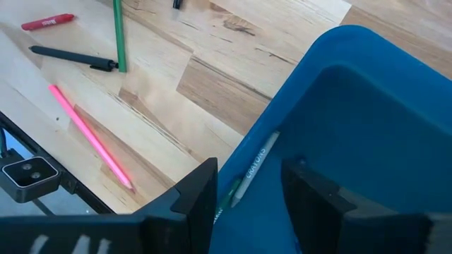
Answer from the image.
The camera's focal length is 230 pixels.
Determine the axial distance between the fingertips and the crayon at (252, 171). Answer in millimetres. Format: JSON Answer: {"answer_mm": 84}
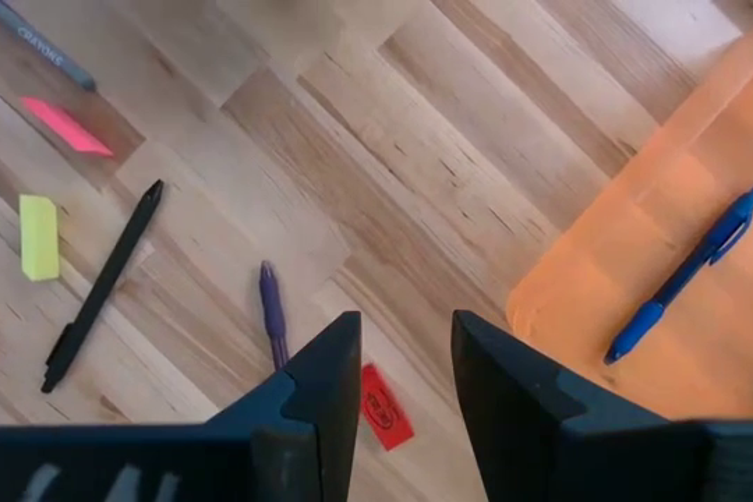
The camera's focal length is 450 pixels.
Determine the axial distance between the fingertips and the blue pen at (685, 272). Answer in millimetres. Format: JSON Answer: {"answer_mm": 150}
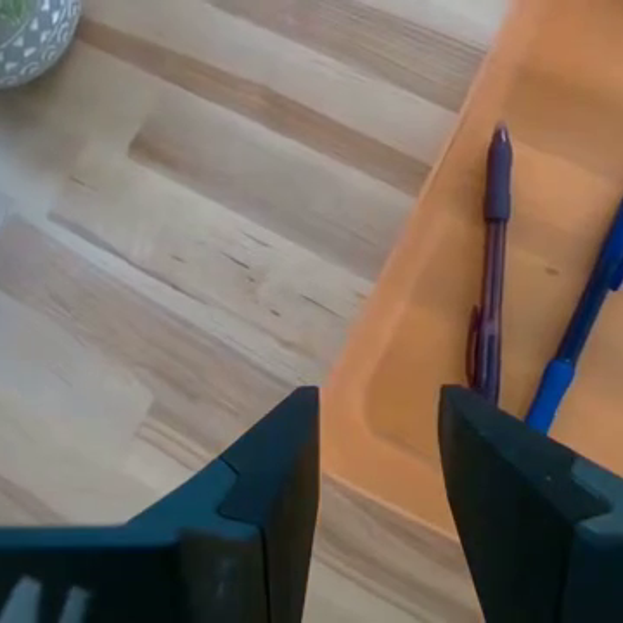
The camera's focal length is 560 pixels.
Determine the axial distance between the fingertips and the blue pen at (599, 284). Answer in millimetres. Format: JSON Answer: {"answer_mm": 135}
